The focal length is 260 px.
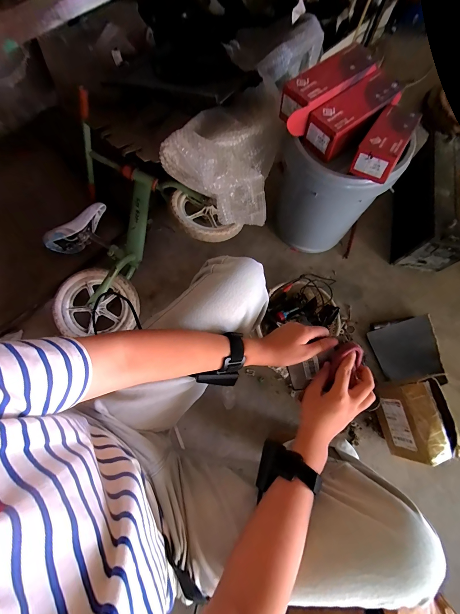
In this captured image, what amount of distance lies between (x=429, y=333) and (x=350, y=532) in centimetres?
73.9

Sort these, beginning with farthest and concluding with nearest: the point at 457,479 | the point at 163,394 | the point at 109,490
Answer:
the point at 457,479 → the point at 163,394 → the point at 109,490

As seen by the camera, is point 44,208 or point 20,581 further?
point 44,208

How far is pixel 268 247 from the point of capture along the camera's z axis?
0.949m

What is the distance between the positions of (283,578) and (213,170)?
0.733 metres

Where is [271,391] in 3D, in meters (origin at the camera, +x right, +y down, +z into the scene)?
(0.131, 0.266, 0.815)

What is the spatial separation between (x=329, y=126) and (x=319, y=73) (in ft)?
0.426

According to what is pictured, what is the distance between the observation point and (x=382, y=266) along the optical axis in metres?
0.946

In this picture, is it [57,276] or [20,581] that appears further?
[57,276]

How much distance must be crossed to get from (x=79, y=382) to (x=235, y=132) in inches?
26.72

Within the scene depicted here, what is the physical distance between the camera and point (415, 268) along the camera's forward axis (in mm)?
920

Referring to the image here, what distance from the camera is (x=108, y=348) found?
30.3 centimetres

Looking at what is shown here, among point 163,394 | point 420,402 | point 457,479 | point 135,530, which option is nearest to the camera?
point 135,530

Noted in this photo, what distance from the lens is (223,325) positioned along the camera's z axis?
411 mm

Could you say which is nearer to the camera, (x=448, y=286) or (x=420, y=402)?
(x=420, y=402)

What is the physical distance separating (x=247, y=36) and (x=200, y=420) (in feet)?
4.246

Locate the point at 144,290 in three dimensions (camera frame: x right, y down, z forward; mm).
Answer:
(-302, -57, 920)

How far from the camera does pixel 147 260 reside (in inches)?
36.93

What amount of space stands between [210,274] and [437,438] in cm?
68.3

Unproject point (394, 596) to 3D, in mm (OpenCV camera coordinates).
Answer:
(194, 342, 306)

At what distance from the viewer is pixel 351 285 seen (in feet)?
3.049

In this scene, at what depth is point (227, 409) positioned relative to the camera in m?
0.809

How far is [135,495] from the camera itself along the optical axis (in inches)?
9.63
